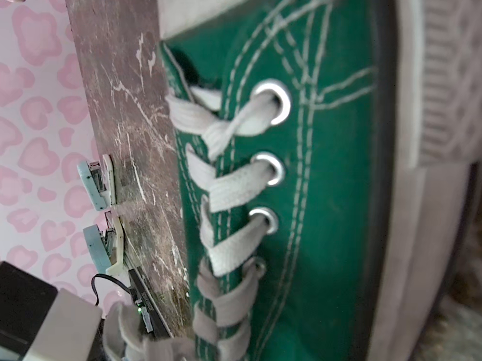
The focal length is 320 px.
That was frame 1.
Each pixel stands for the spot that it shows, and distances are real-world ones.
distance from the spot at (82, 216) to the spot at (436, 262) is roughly 729 mm
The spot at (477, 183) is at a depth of 73 mm.
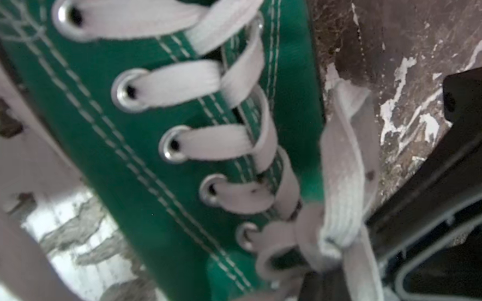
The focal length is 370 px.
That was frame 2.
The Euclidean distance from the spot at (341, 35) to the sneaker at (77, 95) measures 118 mm.
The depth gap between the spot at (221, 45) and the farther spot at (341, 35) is 69 mm.
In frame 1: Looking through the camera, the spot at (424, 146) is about 65 mm away.
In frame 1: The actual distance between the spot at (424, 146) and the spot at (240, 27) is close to 43 mm.
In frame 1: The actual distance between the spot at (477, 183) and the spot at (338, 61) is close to 37 mm.
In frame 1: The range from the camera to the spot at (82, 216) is 681 mm.
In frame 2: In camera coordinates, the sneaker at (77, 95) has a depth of 83 mm.
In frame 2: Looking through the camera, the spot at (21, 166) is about 120 mm away.
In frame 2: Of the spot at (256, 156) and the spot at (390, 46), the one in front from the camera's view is the spot at (256, 156).
